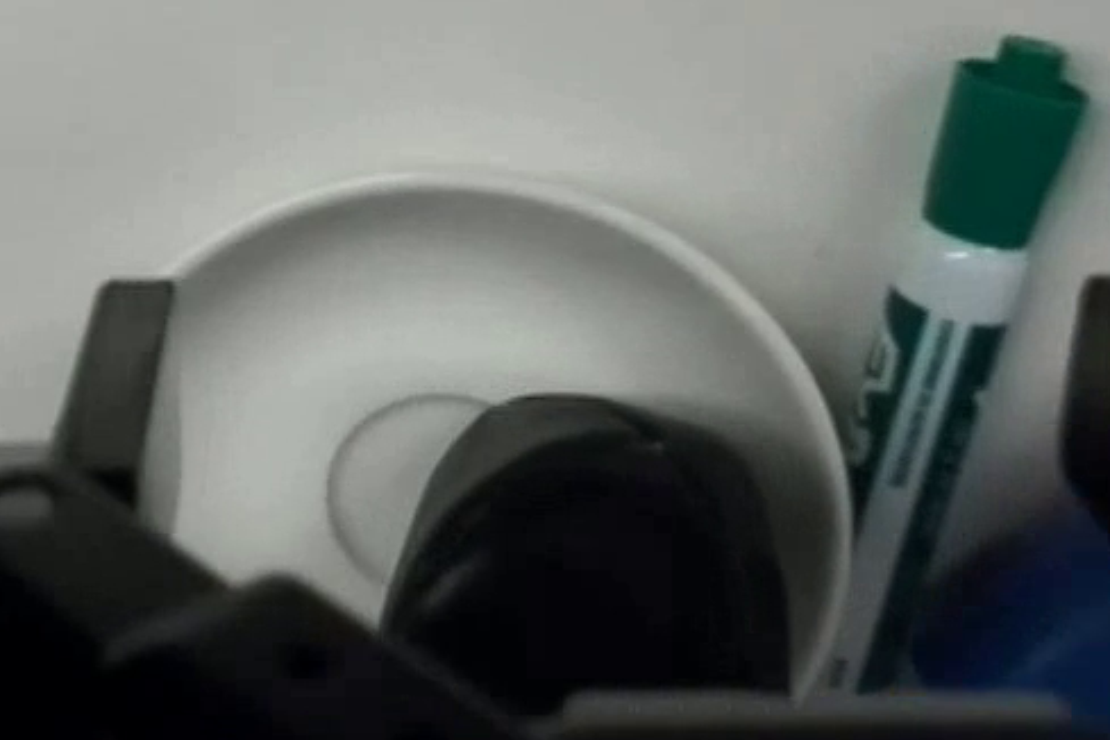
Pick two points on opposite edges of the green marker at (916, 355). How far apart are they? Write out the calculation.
Physical size ≈ 1.7 cm
Opposite edges: (874, 341), (990, 380)
Size in pixels = √((990 − 874)² + (380 − 341)²) = 122 px
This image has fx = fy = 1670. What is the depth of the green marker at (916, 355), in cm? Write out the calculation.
Distance from the camera = focal length × physical size / size in pixels = 1670 × 1.7 / 122 = 23.3 cm
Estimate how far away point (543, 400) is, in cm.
24.7
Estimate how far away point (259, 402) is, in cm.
25.8
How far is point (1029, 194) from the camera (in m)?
0.23
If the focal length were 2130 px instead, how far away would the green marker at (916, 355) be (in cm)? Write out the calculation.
Distance from the camera = focal length × physical size / size in pixels = 2130 × 1.7 / 122 = 29.7 cm
